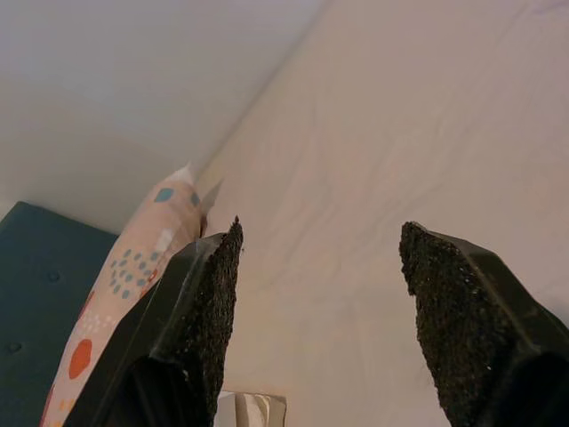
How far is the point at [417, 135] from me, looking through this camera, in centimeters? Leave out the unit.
34.6
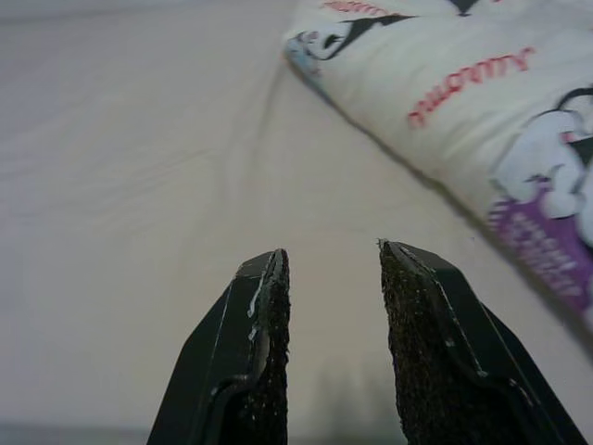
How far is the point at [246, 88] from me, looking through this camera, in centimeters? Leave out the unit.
63.9
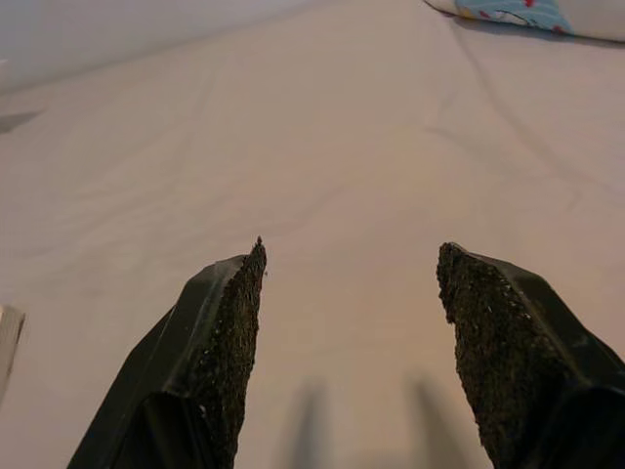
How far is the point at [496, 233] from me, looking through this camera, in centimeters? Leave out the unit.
24.9
